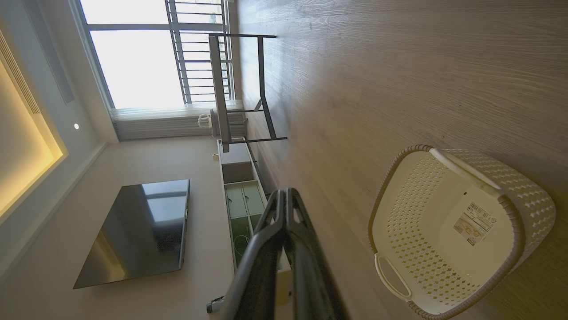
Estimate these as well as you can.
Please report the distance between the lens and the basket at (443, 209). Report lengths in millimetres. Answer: 462
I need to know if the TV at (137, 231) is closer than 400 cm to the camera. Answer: Yes.
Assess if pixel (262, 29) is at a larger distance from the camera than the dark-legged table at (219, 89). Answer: Yes.
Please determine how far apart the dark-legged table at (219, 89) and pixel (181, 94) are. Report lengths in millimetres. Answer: 2569
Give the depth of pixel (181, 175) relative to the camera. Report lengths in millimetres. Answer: 2721
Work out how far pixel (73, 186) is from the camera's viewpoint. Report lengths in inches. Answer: 95.7
